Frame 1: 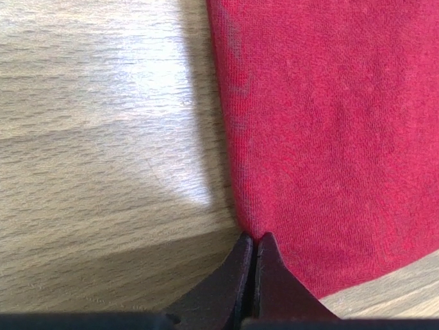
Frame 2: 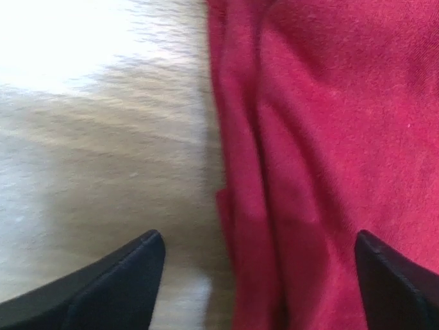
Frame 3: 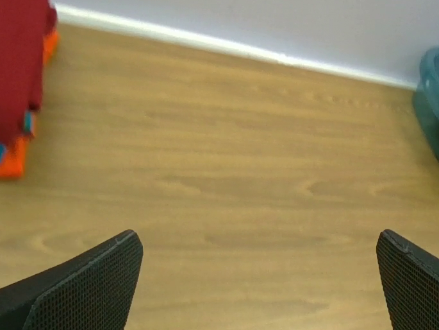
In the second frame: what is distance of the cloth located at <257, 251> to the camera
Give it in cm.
15.7 cm
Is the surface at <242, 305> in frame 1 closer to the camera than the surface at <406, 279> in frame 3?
Yes
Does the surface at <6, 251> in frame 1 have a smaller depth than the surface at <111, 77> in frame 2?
Yes
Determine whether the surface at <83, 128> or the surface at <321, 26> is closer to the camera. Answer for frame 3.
The surface at <83, 128>
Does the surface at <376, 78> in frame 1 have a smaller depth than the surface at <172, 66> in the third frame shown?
Yes
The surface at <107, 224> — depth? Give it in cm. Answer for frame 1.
13.1 cm
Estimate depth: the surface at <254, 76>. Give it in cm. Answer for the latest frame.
62.3 cm
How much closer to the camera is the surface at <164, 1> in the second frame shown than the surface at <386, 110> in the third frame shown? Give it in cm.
52.8 cm
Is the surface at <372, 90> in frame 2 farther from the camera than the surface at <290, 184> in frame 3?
No
